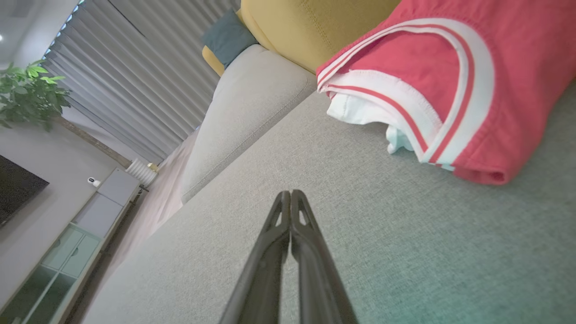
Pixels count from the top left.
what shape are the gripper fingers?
They're long and slender, tapering to narrow tips.

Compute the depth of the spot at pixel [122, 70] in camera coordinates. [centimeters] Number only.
306.8

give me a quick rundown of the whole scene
Tilted view across a grey sofa, with a red and white garment bunched up on the right and yellow and dark cushions at the back. Behind it are vertical blinds, a leafy green plant and a low pale cabinet along the wall. Dark gripper fingers stick up from the bottom of the frame.

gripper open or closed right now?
Closed, fingertips together.

